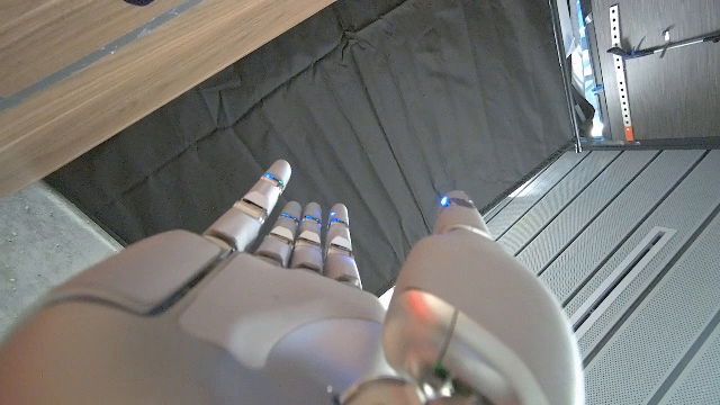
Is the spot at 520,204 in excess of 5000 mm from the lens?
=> Nope
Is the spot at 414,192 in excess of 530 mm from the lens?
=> Yep
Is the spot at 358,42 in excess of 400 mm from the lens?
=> Yep
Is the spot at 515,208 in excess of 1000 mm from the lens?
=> Yep
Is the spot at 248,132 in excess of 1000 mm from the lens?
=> Nope
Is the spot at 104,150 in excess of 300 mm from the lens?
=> Yep
